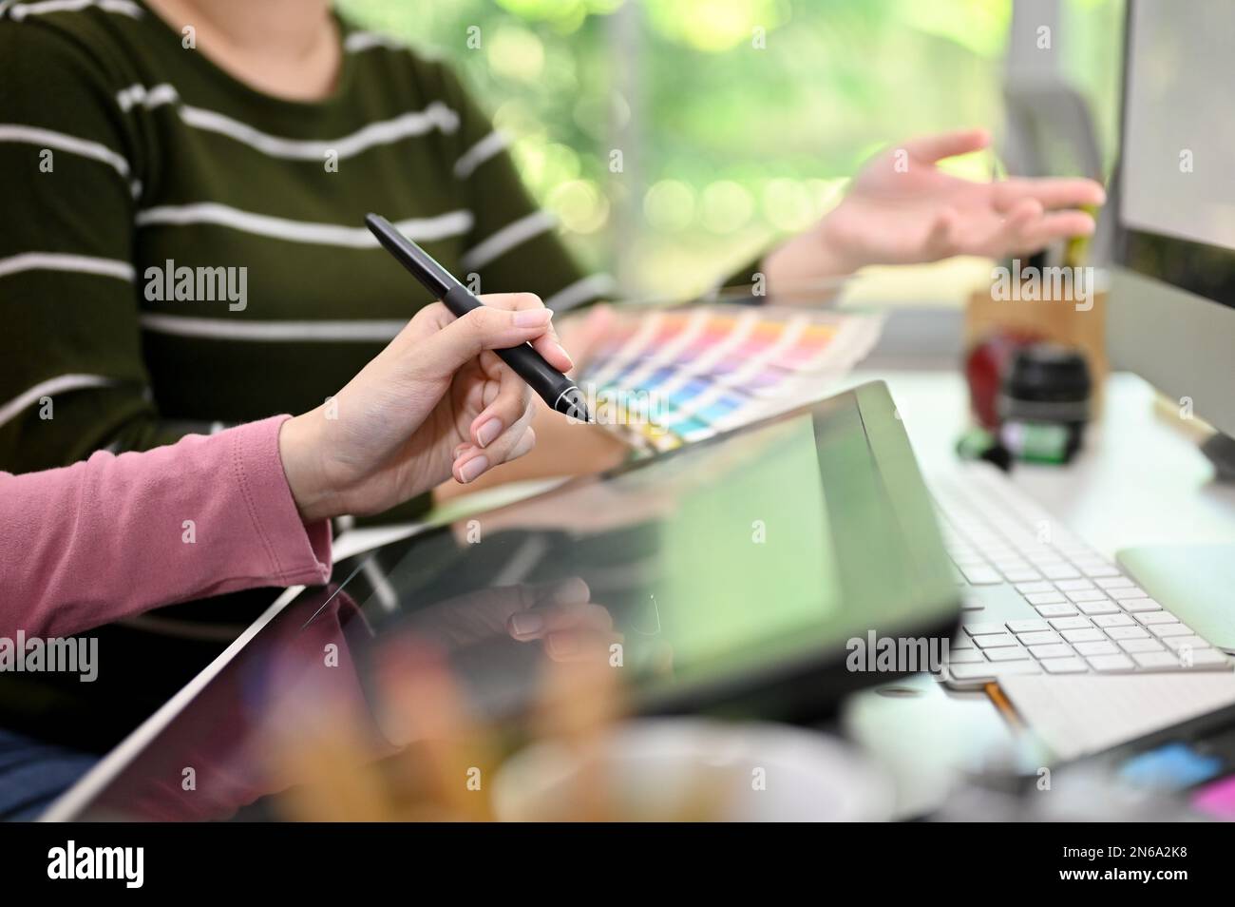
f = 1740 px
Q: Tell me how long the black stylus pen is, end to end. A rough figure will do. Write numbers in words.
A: Five inches
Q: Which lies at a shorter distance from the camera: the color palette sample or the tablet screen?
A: The tablet screen
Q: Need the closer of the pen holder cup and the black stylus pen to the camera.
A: The black stylus pen
